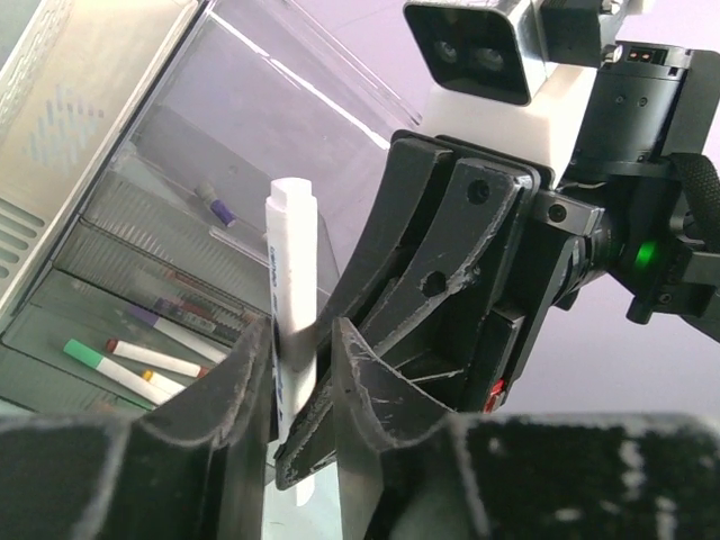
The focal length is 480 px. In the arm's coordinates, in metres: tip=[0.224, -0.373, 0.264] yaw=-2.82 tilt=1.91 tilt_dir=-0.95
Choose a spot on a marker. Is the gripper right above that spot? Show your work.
Marker: at (289, 203)
Spot straight below the gripper: (305, 329)
Gap right in the picture: about -0.031 m
Gap up in the picture: about -0.013 m (measured in the arm's xy plane; from this camera angle, the point appears above the landing spot)
Picture right, in the arm's axes = (cos(yaw), sin(yaw)) = (cos(-2.82), sin(-2.82)) = (-0.949, -0.316)
Picture up, in the arm's axes = (-sin(yaw), cos(yaw)) = (0.316, -0.949)
Move = gap right * picture right + gap up * picture up = -0.031 * (-0.949, -0.316) + (-0.013) * (0.316, -0.949) = (0.025, 0.022) m
Target = tip + move = (0.224, -0.373) + (0.025, 0.022) = (0.249, -0.351) m
Distance to move = sqrt(0.025^2 + 0.022^2) = 0.033 m
Lined up (within 0.02 m)? 0.033 >= 0.02, so no
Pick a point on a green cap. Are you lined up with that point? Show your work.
Green cap: at (74, 348)
Spot straight below the gripper: (305, 329)
Gap right in the picture: about -0.058 m
Gap up in the picture: about 0.206 m (measured in the arm's xy plane; from this camera angle, the point appears below the landing spot)
Picture right, in the arm's axes = (cos(yaw), sin(yaw)) = (cos(-2.82), sin(-2.82)) = (-0.949, -0.316)
Picture up, in the arm's axes = (-sin(yaw), cos(yaw)) = (0.316, -0.949)
Move = gap right * picture right + gap up * picture up = -0.058 * (-0.949, -0.316) + 0.206 * (0.316, -0.949) = (0.120, -0.177) m
Target = tip + move = (0.224, -0.373) + (0.120, -0.177) = (0.344, -0.550) m
Distance to move = sqrt(0.120^2 + (-0.177)^2) = 0.214 m
Lined up (within 0.02 m)? 0.214 >= 0.02, so no
